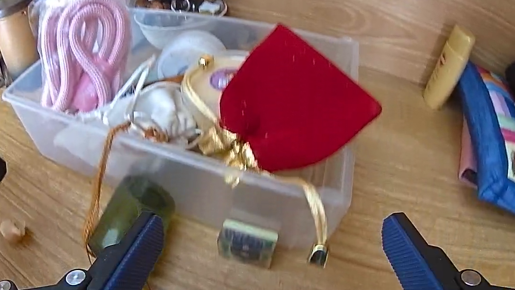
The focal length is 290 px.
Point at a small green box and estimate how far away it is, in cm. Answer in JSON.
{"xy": [248, 241], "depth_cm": 16.5}
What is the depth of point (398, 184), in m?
0.231
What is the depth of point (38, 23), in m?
0.165
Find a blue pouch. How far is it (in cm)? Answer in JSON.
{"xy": [509, 146], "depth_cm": 18.6}
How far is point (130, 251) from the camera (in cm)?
7.8
